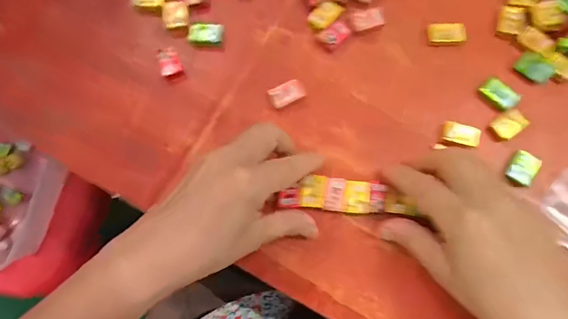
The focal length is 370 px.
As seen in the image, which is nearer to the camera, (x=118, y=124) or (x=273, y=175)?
(x=273, y=175)

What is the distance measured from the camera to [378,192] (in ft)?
0.94

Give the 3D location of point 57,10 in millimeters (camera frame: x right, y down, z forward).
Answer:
(-197, -130, 338)

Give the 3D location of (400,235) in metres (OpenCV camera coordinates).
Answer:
(0.083, 0.054, 0.258)

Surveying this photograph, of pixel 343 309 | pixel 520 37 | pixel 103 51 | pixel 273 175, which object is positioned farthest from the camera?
pixel 103 51

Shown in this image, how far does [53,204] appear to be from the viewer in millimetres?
605

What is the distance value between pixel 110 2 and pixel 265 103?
16.7cm

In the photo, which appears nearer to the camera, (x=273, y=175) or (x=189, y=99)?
(x=273, y=175)

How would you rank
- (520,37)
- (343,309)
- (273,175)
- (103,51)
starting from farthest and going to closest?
(103,51) > (520,37) > (343,309) > (273,175)

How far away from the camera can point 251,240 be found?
24.1 centimetres

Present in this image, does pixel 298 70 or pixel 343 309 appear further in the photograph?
pixel 298 70

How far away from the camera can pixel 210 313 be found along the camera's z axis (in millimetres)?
362

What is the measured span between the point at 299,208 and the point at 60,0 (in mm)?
277

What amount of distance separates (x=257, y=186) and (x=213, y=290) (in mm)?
186

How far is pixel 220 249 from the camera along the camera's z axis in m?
0.22

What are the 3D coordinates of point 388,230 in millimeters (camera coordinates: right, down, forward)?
(77, 53, 268)

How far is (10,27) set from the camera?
330mm

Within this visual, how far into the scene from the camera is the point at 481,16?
31.5cm

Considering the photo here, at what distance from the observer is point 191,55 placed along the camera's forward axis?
327mm

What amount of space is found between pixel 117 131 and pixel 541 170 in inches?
13.75

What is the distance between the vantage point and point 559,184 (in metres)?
0.28

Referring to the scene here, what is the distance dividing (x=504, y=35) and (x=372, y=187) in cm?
17.6

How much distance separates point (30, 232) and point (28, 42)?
0.34m
